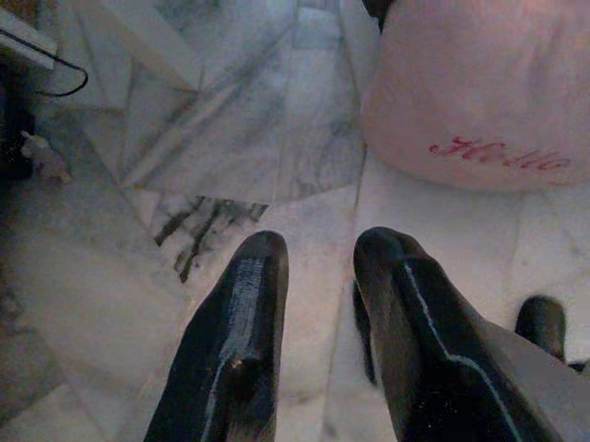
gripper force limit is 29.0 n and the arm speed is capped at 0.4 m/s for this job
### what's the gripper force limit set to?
29.0 n

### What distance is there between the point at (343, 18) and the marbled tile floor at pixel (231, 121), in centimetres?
26.5 centimeters

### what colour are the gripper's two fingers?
black

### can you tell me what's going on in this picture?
a gripper with two dark fingers points down at a marbled stone floor, with a soft-looking pink item with red lettering at the upper right and a small pale toy-like thing off to the left.

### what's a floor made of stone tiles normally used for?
it gives people a hard, easy to clean surface to walk on.

